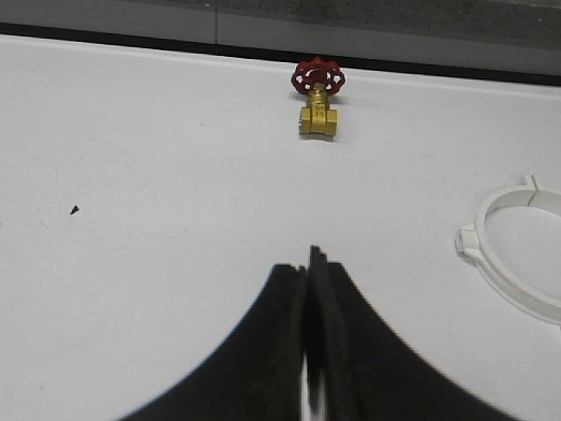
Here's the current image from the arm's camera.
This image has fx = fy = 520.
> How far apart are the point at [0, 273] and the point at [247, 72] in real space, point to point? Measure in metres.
0.300 metres or so.
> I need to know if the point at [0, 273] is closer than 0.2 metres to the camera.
No
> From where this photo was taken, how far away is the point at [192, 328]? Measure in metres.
Close to 0.356 metres.
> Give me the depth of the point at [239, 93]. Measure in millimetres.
Roughly 525 millimetres from the viewpoint.
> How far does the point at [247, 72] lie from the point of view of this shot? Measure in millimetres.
Roughly 550 millimetres.
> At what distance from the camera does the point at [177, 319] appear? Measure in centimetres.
The depth is 35.9 centimetres.
